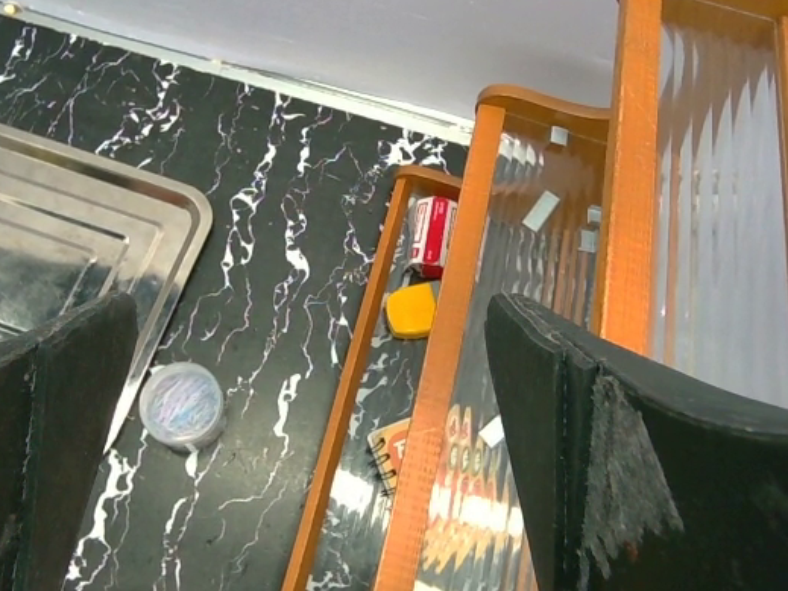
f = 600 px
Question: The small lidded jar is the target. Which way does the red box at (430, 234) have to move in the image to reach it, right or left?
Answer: Left.

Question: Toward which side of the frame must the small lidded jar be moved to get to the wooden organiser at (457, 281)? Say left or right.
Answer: Right.

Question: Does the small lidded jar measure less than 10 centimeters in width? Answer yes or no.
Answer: Yes.

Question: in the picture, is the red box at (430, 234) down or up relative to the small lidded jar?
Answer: Up.

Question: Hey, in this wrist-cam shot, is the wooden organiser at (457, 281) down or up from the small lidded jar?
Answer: Up.

